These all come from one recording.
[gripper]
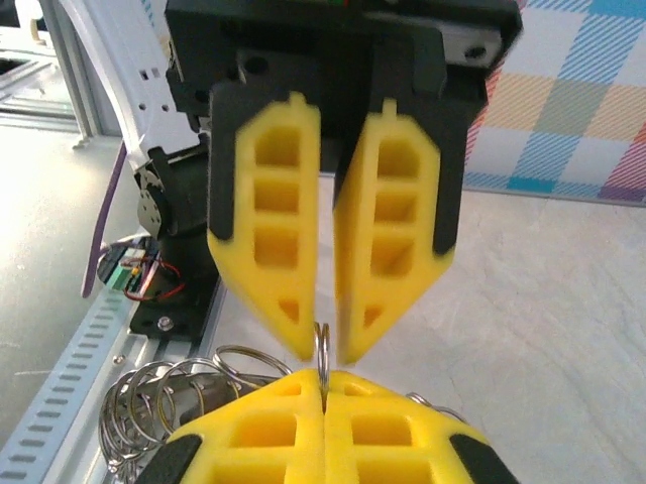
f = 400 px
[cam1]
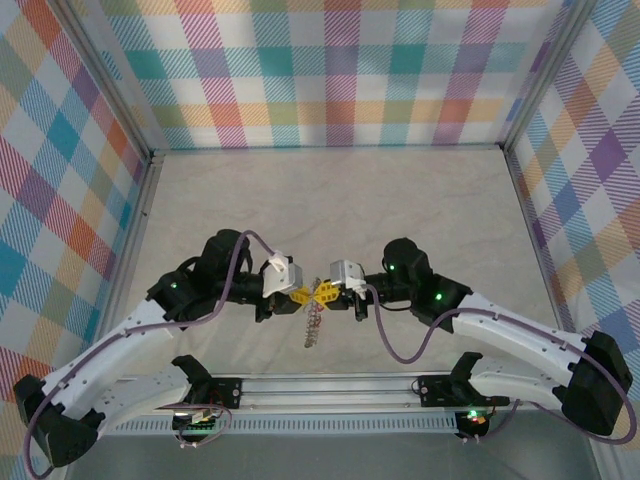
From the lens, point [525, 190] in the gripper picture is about 0.736 m away.
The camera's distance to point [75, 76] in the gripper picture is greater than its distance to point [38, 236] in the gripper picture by 0.131 m.
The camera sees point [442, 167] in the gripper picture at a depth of 0.097 m.
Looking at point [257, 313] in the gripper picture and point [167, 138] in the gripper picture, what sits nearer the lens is point [257, 313] in the gripper picture.
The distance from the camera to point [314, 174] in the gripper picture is 0.094 m.
